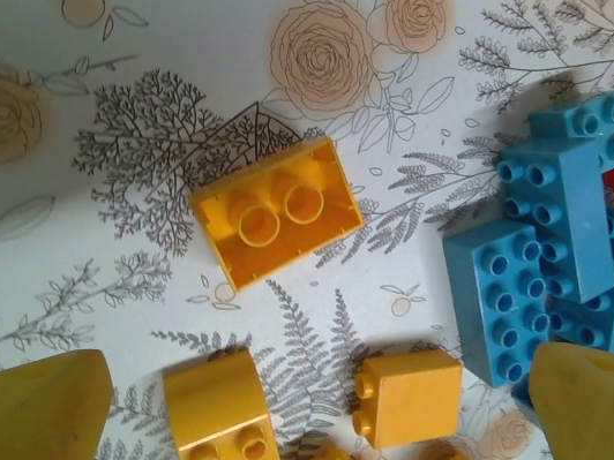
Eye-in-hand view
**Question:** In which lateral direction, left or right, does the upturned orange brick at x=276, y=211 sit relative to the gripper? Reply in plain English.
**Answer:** Measured against the claw, the upturned orange brick at x=276, y=211 lies left.

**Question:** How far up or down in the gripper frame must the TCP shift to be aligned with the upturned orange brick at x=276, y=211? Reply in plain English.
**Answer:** The vertical component of the upturned orange brick at x=276, y=211's offset from the gripper axis, in the wrist image, is 0.6 cm up.

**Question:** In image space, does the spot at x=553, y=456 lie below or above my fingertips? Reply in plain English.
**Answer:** In the picture, the spot at x=553, y=456 is below the fingertips.

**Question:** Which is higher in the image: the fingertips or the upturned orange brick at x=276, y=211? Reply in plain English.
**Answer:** The upturned orange brick at x=276, y=211 is higher in the image.

